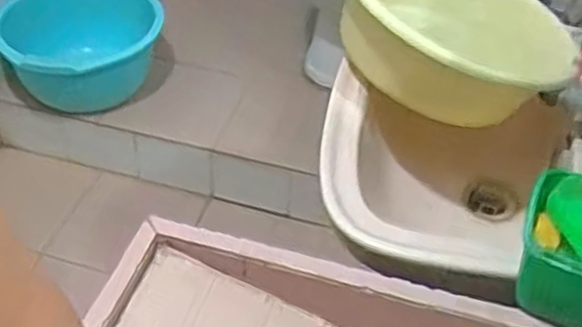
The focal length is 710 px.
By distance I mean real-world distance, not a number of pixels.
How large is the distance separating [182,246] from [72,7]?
1.357 meters

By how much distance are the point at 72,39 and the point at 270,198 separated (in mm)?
669

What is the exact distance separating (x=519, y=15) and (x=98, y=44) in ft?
3.810

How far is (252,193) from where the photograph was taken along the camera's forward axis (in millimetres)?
1664

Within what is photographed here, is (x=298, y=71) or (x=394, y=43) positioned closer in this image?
(x=394, y=43)

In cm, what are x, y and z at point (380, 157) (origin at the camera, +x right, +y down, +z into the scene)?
(11.5, -0.8, 91.8)

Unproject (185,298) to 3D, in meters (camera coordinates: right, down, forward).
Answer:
(-0.098, 0.124, 0.653)

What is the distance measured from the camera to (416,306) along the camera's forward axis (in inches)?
24.87

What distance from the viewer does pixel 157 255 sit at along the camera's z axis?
66.4 cm

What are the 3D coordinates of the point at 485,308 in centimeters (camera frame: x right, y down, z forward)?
(16.9, 12.6, 62.5)

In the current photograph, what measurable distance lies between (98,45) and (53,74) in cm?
13.7

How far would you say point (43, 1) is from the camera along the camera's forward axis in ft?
6.031

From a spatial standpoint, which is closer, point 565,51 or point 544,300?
point 544,300

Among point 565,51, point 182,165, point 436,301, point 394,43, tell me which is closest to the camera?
point 436,301

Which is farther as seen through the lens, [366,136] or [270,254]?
[366,136]

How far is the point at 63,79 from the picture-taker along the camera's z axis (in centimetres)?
175.1

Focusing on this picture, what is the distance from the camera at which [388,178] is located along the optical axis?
92.3 centimetres

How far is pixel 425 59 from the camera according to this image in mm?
742

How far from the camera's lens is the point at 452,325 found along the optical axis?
636mm

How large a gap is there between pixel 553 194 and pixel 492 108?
16.1 cm

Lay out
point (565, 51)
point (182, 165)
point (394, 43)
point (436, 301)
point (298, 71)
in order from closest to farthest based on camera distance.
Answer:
1. point (436, 301)
2. point (394, 43)
3. point (565, 51)
4. point (182, 165)
5. point (298, 71)

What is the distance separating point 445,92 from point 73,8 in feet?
4.422

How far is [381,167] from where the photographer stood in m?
0.922
